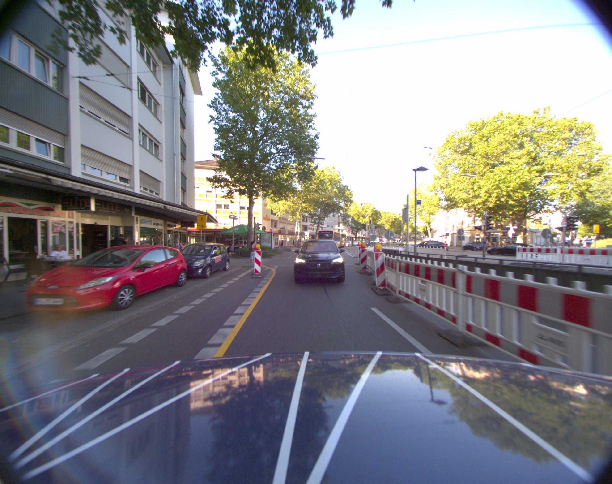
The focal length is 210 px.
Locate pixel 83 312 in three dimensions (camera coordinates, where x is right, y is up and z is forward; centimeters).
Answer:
(-447, -135, 430)

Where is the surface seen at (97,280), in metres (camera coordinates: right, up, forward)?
(-4.61, -0.78, 4.71)

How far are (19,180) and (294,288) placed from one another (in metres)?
8.59

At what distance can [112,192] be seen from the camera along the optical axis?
28.3 feet

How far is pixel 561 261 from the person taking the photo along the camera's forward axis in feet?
39.2

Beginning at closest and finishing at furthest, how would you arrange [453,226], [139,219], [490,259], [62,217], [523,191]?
[62,217] < [139,219] < [490,259] < [523,191] < [453,226]

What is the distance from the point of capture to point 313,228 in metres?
70.2

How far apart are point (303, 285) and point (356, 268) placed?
5496mm

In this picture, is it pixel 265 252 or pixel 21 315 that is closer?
pixel 21 315

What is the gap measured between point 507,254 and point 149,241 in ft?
110

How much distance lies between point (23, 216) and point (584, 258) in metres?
24.9

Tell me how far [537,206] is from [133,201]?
5901 centimetres

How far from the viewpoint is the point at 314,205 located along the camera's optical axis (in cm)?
3838

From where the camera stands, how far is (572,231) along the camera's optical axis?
16091mm

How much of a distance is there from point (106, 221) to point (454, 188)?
4353cm

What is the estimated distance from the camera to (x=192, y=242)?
4144 cm

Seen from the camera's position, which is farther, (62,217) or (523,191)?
(523,191)

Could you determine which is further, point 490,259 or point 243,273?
point 490,259

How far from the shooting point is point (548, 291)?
4200 millimetres

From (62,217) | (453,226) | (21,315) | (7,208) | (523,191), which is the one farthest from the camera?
(453,226)

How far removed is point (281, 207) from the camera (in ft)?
121

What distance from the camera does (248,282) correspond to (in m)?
9.09

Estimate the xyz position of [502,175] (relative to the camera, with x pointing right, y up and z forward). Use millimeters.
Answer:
(25911, 9050, 28466)
